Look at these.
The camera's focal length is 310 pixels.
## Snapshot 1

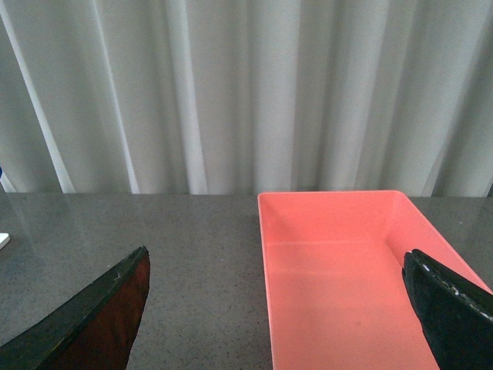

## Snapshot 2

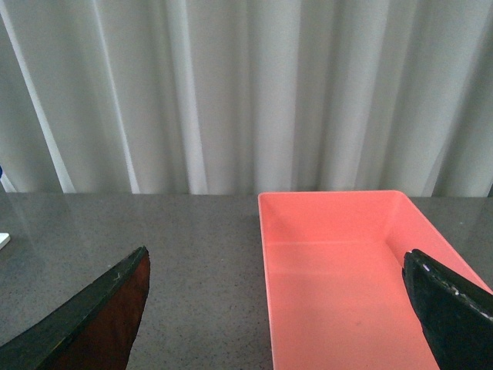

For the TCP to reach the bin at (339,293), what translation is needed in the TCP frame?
13.0 cm to the right; 29.5 cm down; 24.2 cm forward.
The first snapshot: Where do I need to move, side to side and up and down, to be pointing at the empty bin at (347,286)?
14.5 cm to the right; 29.5 cm down.
